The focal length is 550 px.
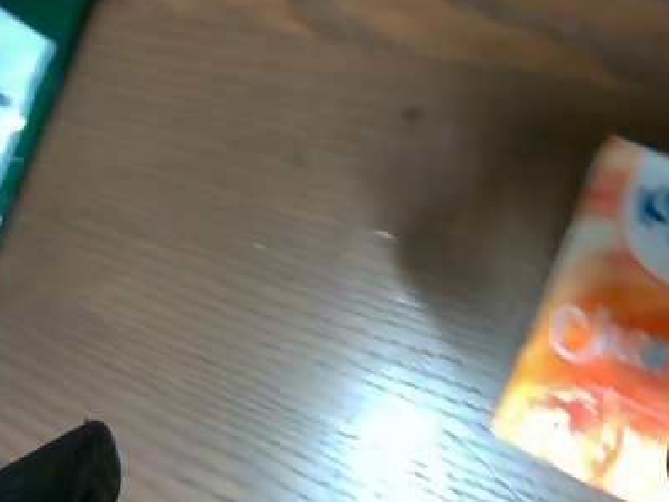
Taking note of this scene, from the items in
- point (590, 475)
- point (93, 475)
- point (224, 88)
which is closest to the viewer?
point (93, 475)

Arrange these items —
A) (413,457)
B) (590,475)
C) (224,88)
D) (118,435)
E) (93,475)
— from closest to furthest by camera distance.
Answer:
(93,475)
(590,475)
(413,457)
(224,88)
(118,435)

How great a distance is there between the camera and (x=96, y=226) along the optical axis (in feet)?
0.668

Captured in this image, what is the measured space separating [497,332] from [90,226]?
148mm

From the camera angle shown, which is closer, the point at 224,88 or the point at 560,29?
the point at 560,29

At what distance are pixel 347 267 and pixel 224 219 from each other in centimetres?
4.5

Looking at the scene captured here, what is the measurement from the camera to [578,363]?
0.381 ft

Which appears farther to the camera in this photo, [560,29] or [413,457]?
[413,457]

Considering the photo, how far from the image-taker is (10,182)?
21.2 cm

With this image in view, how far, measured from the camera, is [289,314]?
0.174 m

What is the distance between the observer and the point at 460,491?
0.154 meters

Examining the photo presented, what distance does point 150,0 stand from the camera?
0.191 meters

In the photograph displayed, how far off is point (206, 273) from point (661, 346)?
136mm

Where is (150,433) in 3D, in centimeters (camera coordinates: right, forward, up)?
(-6.5, 19.8, -6.5)

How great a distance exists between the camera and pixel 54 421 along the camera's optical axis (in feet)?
0.713

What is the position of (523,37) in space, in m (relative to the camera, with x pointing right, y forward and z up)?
(0.051, 0.143, 0.057)

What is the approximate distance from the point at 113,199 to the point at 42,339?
0.064 meters

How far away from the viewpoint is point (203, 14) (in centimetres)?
18.3

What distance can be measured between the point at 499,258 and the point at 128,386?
138mm

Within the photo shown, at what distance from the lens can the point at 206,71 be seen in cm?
18.3

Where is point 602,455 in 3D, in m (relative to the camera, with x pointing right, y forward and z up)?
(0.059, 0.114, -0.045)

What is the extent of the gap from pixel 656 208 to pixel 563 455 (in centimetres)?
5.9

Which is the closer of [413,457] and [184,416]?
[413,457]
